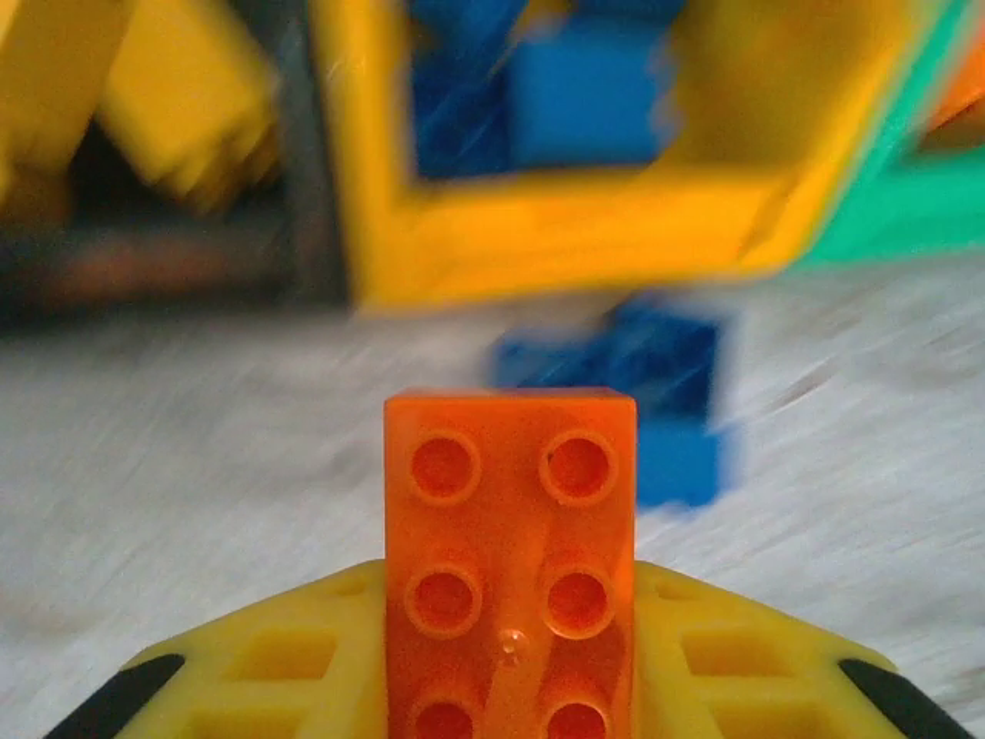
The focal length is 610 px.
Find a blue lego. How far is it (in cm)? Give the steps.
Position in the image: (590, 80)
Edge pixels: (508, 93), (668, 89)
Size in the image = √((668 - 508)² + (93 - 89)²) = 160 px
Physical size ≈ 4.4 cm
Depth = focal length × physical size / size in the image = 610 × 4.4 / 160 = 16.8 cm
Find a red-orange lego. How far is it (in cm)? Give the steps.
Position in the image: (511, 488)
Edge pixels: (387, 565), (631, 565)
Size in the image = 631 - 387 = 244 px
Physical size ≈ 3.0 cm
Depth = focal length × physical size / size in the image = 610 × 3.0 / 244 = 7.5 cm
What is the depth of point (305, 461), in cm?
17.0
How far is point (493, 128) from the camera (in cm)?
16.1
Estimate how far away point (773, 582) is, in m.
0.197
